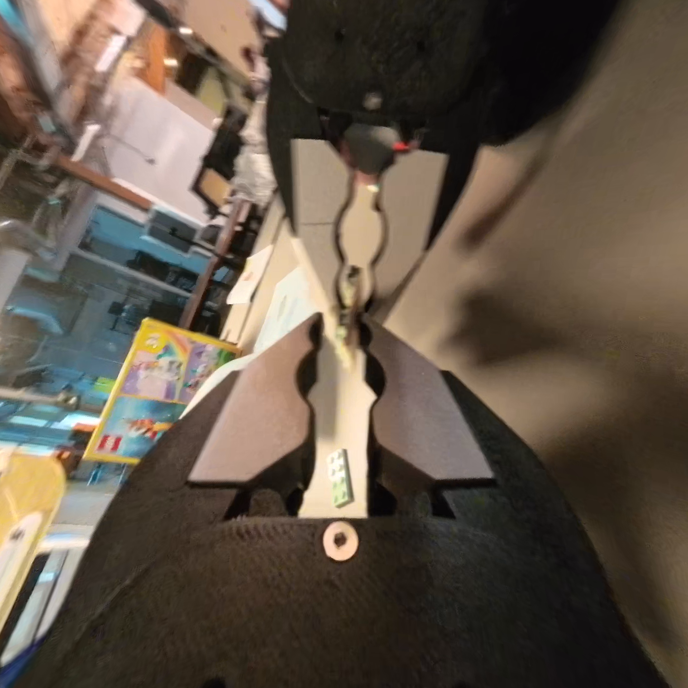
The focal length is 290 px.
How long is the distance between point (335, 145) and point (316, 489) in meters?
0.209

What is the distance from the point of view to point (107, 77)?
14.267ft

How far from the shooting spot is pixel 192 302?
232.9cm

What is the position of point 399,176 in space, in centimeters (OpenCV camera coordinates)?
(2.4, -7.3, 12.6)

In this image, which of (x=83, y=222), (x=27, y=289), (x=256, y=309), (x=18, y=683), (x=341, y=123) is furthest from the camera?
(x=83, y=222)

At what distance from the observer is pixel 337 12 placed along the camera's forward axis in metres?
0.102

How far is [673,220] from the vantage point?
0.101 metres

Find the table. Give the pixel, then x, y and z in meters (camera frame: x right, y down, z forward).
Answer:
(558, 335), at (0.088, -0.004, 0.118)

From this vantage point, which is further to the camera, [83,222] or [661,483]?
[83,222]

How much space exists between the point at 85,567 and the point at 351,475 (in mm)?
150

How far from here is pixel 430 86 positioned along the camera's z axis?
0.359ft

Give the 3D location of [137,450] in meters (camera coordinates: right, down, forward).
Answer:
(-0.275, 0.142, 0.384)

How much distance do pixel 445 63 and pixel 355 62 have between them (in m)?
0.033

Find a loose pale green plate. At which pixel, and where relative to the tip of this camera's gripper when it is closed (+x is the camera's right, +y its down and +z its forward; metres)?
(340, 478), offset (-0.002, 0.101, 0.032)

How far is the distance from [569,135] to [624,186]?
0.048 meters

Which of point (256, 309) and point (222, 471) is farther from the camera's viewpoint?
point (256, 309)

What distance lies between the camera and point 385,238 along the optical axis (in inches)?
5.47

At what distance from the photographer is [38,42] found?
106.53 inches

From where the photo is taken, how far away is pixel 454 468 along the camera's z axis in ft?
0.217
